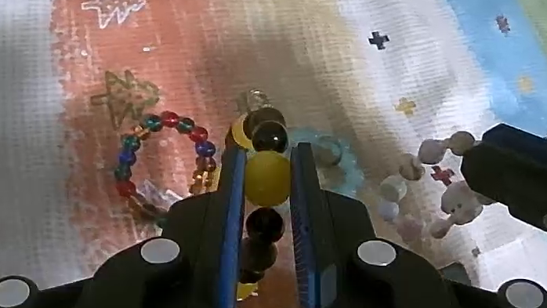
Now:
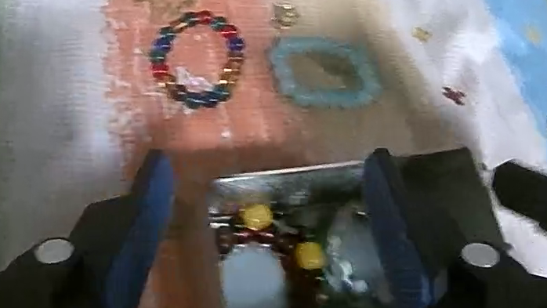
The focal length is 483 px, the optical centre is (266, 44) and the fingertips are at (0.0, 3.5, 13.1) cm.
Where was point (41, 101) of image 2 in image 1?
[6, 233]
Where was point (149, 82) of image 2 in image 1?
[116, 202]
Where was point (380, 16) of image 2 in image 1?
[362, 93]
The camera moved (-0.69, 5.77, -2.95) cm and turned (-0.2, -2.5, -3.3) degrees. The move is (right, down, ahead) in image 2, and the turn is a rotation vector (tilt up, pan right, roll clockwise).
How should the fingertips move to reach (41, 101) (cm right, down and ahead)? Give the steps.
Same point in image 1: (6, 233)
Lens distortion: too large to triangulate
Depth ≈ 24.5 cm
Right of the camera ≈ -12.4 cm
Down from the camera ≈ 3.1 cm
Offset = (right, down, depth) − fingertips = (-12.4, 3.1, 24.5) − (0.0, 3.5, 13.1) = (-12.4, -0.4, 11.4) cm
Between the fingers? no
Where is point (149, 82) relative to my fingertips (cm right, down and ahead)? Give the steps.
Same point in image 1: (116, 202)
Lens distortion: too large to triangulate
Depth ≈ 27.2 cm
Right of the camera = (x − centre x) × depth ÷ focal length = (149 − 266) × 27.2 ÷ 483 = -6.6 cm
Down from the camera = (y − centre y) × depth ÷ focal length = (82 − 44) × 27.2 ÷ 483 = 2.1 cm
Offset = (right, down, depth) − fingertips = (-6.6, 2.1, 27.2) − (0.0, 3.5, 13.1) = (-6.6, -1.4, 14.1) cm
Between the fingers? no
